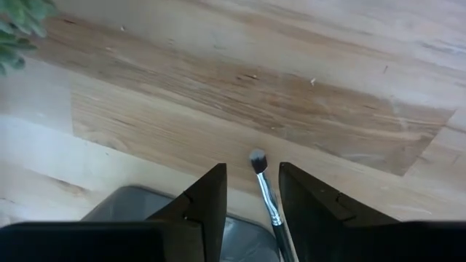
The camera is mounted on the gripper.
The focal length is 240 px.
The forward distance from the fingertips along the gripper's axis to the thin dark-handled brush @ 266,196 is 23 mm.
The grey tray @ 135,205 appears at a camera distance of 147 mm.
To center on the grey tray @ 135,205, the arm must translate left.
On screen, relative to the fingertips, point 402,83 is higher.
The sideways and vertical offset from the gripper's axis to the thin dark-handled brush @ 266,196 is 9 mm to the right and 28 mm down.
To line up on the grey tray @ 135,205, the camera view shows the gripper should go down.
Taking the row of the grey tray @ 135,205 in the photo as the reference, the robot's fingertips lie above it.
